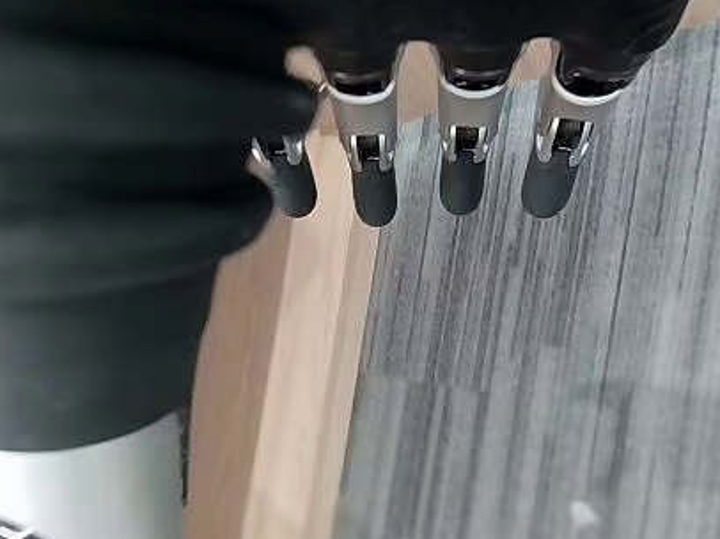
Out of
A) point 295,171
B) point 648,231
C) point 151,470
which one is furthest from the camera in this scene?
point 648,231

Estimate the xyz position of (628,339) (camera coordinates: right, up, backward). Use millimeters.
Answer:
(292, -76, -607)

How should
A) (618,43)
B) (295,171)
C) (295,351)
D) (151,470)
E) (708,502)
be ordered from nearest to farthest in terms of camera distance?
(151,470) → (618,43) → (295,171) → (708,502) → (295,351)

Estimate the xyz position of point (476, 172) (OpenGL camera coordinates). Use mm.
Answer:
(38, 31, -188)

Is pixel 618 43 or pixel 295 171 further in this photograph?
pixel 295 171

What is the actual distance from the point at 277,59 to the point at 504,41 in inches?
1.74

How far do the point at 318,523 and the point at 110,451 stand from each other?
2.463 feet

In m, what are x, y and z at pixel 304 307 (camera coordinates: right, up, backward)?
(-0.079, -0.053, -0.792)

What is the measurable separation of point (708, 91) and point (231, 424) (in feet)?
2.380

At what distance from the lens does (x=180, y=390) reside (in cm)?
7.0

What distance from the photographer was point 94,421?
61 millimetres

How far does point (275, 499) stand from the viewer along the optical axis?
75.1cm

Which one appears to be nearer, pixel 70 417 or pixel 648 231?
pixel 70 417

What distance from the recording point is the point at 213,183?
0.201ft

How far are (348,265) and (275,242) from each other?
131 millimetres

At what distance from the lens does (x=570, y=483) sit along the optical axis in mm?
605

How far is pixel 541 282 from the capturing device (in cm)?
67.4

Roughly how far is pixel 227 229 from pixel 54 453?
1.24 inches

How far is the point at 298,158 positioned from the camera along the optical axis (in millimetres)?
155

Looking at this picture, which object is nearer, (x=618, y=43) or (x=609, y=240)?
(x=618, y=43)

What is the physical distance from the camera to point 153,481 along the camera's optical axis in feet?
0.230

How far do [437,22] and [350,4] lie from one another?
21mm

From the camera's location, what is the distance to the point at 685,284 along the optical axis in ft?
1.930
